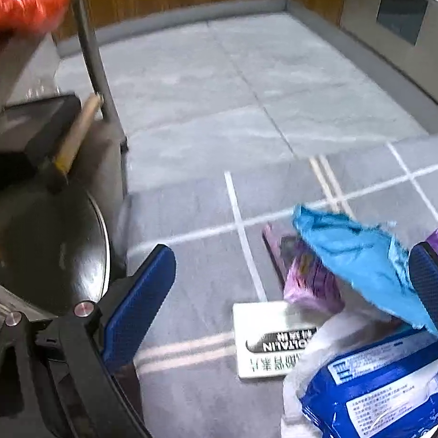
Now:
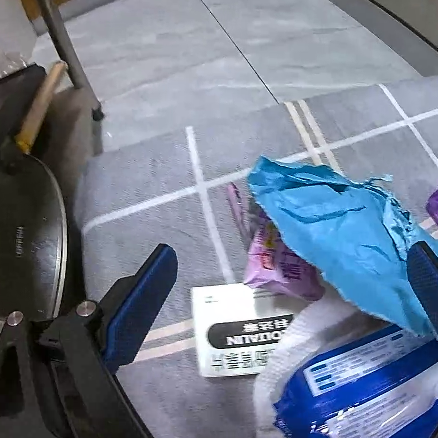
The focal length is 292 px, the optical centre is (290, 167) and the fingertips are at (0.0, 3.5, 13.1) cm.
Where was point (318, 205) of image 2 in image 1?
[341, 241]
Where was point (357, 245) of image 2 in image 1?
[371, 271]
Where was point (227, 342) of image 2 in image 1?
[263, 348]
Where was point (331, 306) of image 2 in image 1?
[348, 319]
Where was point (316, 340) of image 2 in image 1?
[335, 346]
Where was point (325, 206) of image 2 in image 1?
[346, 243]
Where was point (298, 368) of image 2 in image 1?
[321, 367]
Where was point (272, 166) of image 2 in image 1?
[305, 212]
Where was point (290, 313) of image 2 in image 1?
[313, 326]
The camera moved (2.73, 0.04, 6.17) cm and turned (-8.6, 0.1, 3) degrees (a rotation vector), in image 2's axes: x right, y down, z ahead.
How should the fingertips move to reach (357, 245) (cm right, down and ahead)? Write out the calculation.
In image 1: (371, 271)
Lens distortion: too large to triangulate
Depth ≈ 16.4 cm
Right of the camera ≈ 4.0 cm
Down from the camera ≈ 4.6 cm
Offset = (right, down, depth) - fingertips = (4.0, 4.6, 16.4) - (0.0, 3.5, 13.1) = (4.0, 1.1, 3.3) cm
Would closing now pinch that exact spot? no
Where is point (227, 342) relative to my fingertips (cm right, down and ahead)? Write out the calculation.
In image 1: (263, 348)
Lens distortion: too large to triangulate
Depth ≈ 17.6 cm
Right of the camera ≈ -4.4 cm
Down from the camera ≈ 12.3 cm
Offset = (right, down, depth) - fingertips = (-4.4, 12.3, 17.6) - (0.0, 3.5, 13.1) = (-4.4, 8.8, 4.5) cm
Would closing now pinch that exact spot? no
